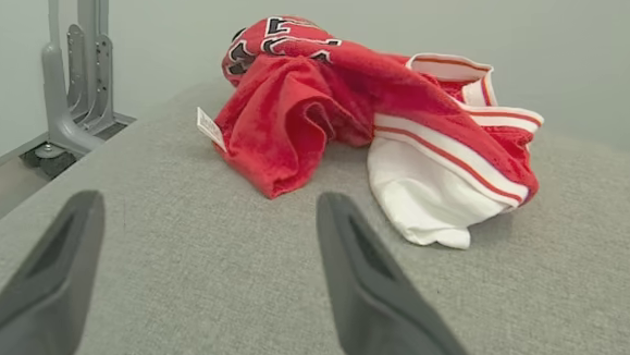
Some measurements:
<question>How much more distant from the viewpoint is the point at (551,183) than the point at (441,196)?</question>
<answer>Just about 8.8 cm.</answer>
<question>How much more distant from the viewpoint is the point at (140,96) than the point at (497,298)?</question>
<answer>Just about 62.0 cm.</answer>
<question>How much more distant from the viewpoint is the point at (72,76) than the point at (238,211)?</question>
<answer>Just about 54.8 cm.</answer>
